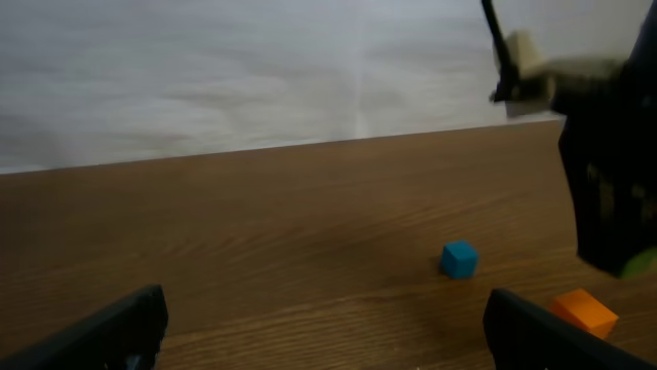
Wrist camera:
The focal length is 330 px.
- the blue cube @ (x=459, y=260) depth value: 340 millimeters
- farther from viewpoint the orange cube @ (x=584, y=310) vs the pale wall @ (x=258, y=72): the pale wall
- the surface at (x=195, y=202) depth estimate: 473 millimeters
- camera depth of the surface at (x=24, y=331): 293 millimeters
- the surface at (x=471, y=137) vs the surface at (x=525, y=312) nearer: the surface at (x=525, y=312)
